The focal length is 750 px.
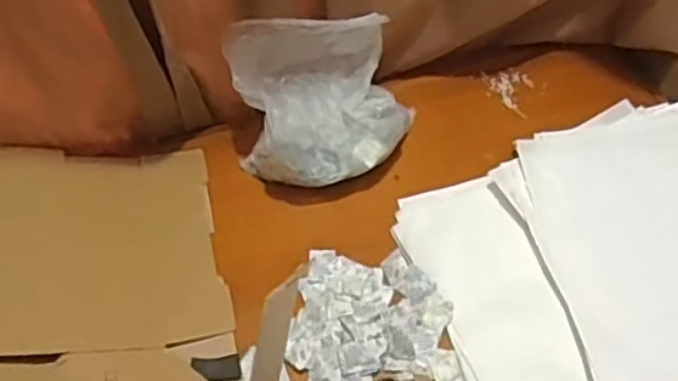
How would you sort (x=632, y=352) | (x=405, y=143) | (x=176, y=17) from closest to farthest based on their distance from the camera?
(x=632, y=352) < (x=176, y=17) < (x=405, y=143)

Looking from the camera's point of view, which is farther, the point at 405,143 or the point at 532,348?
the point at 405,143

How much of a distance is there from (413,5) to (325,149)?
215mm

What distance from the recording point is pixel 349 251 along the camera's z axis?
34.50 inches

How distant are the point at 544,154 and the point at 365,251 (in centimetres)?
24.4

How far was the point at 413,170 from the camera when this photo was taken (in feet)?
3.063

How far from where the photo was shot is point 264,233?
897mm

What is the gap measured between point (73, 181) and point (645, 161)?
673 mm

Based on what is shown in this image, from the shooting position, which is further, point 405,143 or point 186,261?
point 405,143

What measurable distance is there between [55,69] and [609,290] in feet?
2.120

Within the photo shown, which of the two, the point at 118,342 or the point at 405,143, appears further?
the point at 405,143

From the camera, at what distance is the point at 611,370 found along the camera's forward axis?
736 mm

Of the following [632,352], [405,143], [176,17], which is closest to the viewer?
[632,352]

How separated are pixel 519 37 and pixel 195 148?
19.01 inches

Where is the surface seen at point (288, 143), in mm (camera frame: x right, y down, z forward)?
(-59, -55, 859)

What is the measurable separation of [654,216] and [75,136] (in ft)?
2.280

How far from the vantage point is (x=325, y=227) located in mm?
900

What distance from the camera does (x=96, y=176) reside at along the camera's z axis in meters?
0.901

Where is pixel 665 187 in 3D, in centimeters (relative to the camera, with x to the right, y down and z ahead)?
(36.7, -0.5, 85.3)

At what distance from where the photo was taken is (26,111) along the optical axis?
0.863 meters

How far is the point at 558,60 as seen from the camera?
103.6cm

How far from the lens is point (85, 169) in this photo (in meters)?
0.909

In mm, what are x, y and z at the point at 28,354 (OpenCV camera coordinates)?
(-313, 165, 754)
